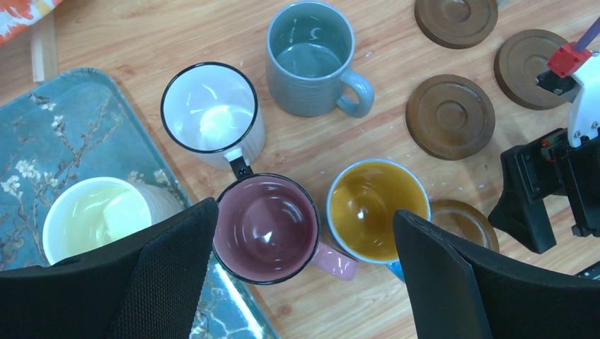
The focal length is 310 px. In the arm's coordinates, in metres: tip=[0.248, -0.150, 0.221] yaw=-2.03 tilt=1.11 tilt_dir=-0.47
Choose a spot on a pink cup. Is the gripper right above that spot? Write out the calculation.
Pink cup: at (267, 244)
Spot straight below the gripper: (301, 229)
Error right in the picture ~ -0.038 m
Error up in the picture ~ -0.016 m
Picture right, in the arm's axes = (cos(yaw), sin(yaw)) = (cos(-2.03), sin(-2.03)) = (-0.443, -0.896)
Picture up, in the arm's axes = (-sin(yaw), cos(yaw)) = (0.896, -0.443)
Move = error right * picture right + error up * picture up = -0.038 * (-0.443, -0.896) + (-0.016) * (0.896, -0.443) = (0.002, 0.041) m
Goal = tip + move = (0.248, -0.150) + (0.002, 0.041) = (0.250, -0.109) m
Length of the move = sqrt(0.002**2 + 0.041**2) = 0.041 m
Lined up (within 0.02 m)? 0.041 >= 0.02, so no
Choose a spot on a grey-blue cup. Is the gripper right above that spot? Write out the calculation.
Grey-blue cup: at (309, 34)
Spot straight below the gripper: (301, 229)
Error right in the picture ~ 0.005 m
Error up in the picture ~ 0.229 m
Picture right, in the arm's axes = (cos(yaw), sin(yaw)) = (cos(-2.03), sin(-2.03)) = (-0.443, -0.896)
Picture up, in the arm's axes = (-sin(yaw), cos(yaw)) = (0.896, -0.443)
Move = error right * picture right + error up * picture up = 0.005 * (-0.443, -0.896) + 0.229 * (0.896, -0.443) = (0.203, -0.106) m
Goal = tip + move = (0.248, -0.150) + (0.203, -0.106) = (0.451, -0.256) m
Length of the move = sqrt(0.203**2 + (-0.106)**2) = 0.229 m
Lined up (within 0.02 m)? 0.229 >= 0.02, so no
